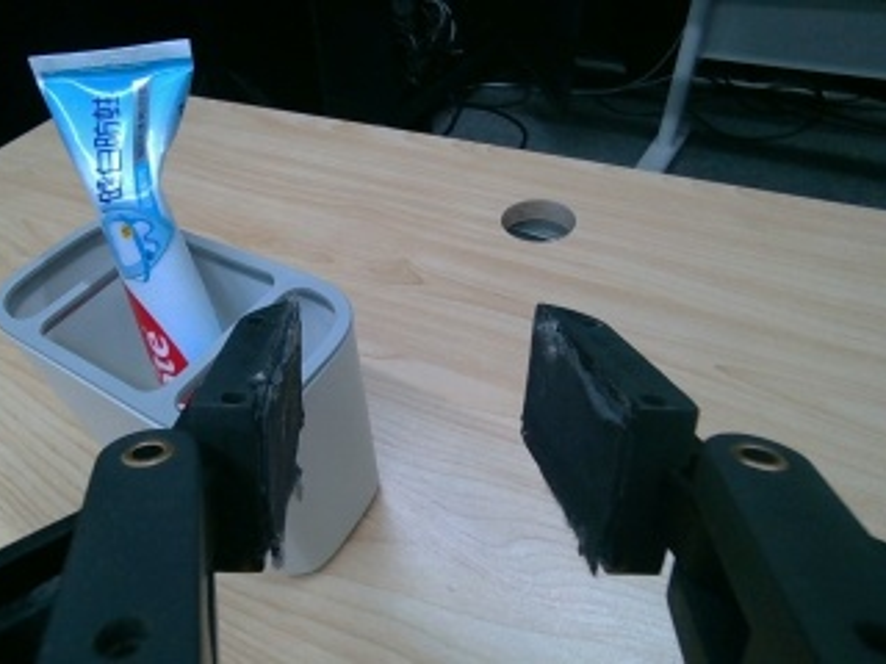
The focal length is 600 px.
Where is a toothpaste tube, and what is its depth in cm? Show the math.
Pixel: (117, 89)
Edge pixels: (110, 50), (144, 347)
Apparent span = √((144 - 110)² + (347 - 50)²) = 299 px
Actual span ≈ 11.1 cm
Distance = focal length × actual span / apparent span = 600 × 11.1 / 299 = 22.3 cm
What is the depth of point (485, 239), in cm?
40.7
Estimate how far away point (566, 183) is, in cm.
44.0
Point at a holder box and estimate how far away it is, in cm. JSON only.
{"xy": [59, 311], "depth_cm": 23.4}
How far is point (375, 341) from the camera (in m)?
0.355
